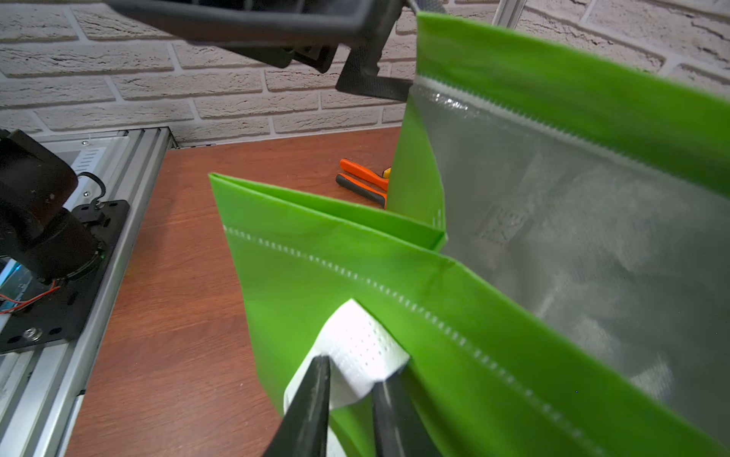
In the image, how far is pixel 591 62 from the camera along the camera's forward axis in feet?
0.235

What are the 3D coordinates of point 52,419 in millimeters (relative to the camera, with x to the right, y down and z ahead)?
(-264, 161, 225)

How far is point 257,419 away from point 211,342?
9.0 cm

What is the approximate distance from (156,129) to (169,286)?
1.149 ft

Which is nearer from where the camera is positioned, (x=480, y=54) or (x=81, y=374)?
(x=480, y=54)

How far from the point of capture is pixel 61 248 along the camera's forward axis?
11.12 inches

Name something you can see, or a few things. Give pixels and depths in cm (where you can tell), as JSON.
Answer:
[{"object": "white strap", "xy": [355, 344], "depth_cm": 8.3}, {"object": "table", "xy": [177, 276], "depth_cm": 31.9}, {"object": "delivery bag", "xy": [355, 269]}]

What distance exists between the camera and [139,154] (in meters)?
0.450

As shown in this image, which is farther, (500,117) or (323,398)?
(500,117)

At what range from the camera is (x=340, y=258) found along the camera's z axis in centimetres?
9.3

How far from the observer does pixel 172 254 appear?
13.31 inches

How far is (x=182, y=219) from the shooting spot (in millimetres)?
376

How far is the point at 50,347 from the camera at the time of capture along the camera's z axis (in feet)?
0.851

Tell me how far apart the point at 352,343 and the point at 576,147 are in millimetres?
101

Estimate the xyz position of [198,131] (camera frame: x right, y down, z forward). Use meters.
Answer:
(-0.323, -0.181, 0.537)

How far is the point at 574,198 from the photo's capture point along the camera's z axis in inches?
3.95

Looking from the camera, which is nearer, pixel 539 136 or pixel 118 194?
pixel 539 136

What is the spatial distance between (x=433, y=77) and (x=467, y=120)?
22 millimetres
